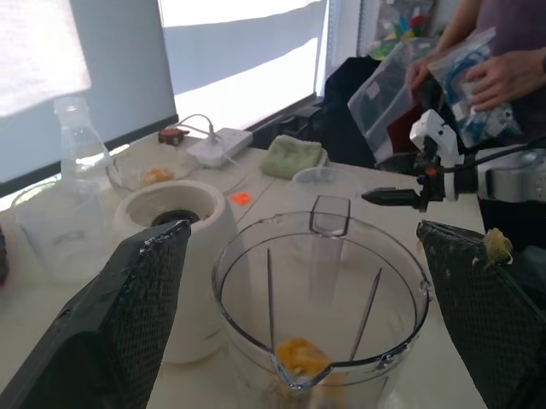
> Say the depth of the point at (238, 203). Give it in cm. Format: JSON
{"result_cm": 61.8}
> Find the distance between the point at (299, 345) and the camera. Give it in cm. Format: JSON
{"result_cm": 29.6}
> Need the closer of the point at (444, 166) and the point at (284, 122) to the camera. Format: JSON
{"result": "point at (444, 166)"}
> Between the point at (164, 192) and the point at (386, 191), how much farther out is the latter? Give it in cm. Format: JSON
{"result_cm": 8.7}
